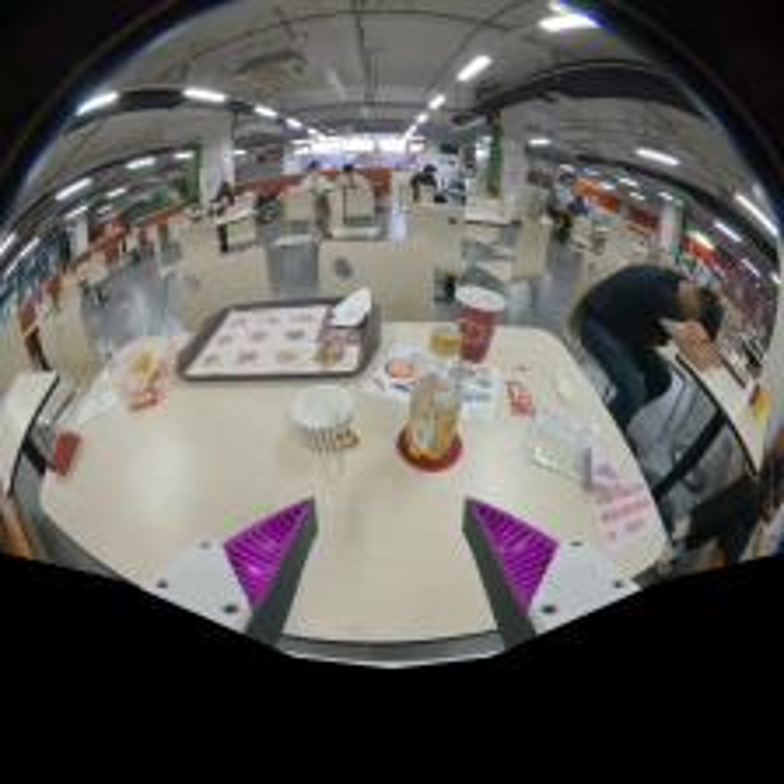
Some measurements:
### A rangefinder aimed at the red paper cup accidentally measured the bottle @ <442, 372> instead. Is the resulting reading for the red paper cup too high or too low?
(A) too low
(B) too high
A

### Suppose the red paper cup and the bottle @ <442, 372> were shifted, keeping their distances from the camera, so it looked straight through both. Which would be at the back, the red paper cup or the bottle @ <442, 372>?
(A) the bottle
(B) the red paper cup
B

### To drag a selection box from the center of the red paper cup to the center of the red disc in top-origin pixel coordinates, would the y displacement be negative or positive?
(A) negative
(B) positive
B

